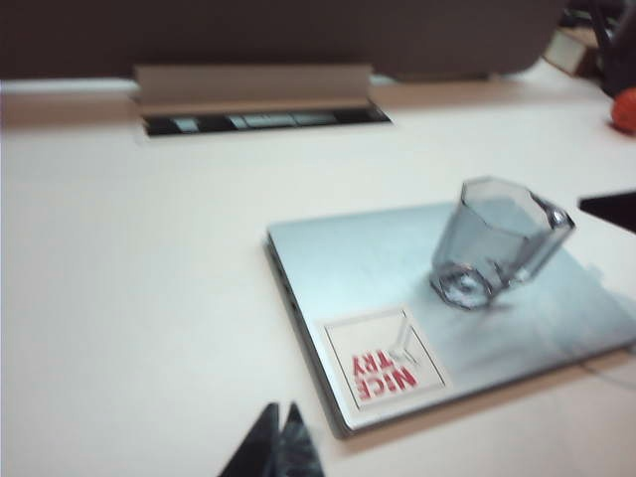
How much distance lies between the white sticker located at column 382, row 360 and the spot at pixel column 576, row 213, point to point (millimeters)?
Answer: 410 mm
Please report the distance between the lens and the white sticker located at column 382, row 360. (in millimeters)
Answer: 367 mm
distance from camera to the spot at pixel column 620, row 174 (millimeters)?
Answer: 727 mm
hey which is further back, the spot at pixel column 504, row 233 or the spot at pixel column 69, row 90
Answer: The spot at pixel column 69, row 90
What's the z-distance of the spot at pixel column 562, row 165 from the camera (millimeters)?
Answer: 714 mm
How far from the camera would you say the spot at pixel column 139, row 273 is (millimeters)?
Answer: 416 mm
